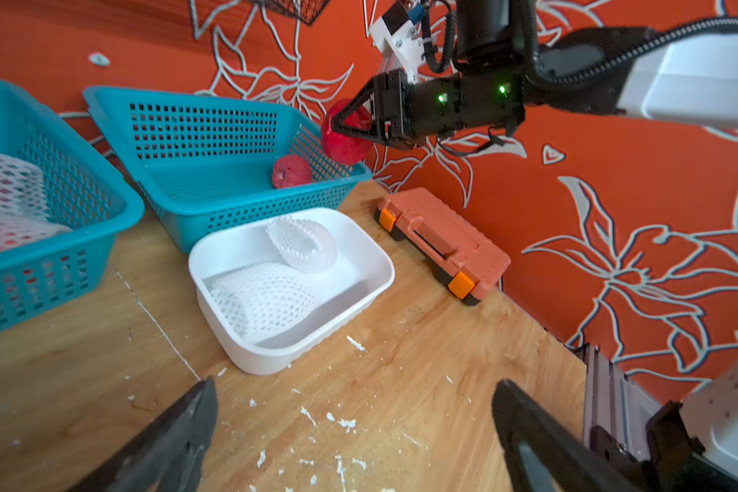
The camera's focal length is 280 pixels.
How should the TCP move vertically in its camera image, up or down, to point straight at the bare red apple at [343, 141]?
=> up
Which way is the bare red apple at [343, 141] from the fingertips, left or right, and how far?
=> 17 mm to the left
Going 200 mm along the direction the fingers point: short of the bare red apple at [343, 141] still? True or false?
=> true
